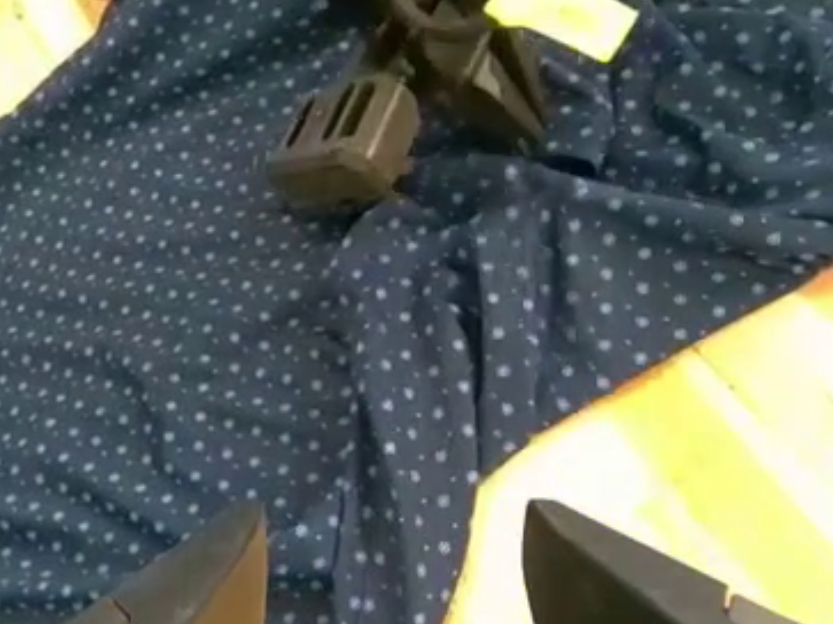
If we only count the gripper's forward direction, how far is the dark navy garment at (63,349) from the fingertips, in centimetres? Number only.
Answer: 29.7
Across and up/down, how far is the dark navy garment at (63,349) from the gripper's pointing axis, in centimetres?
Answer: left 15.8 / down 5.8
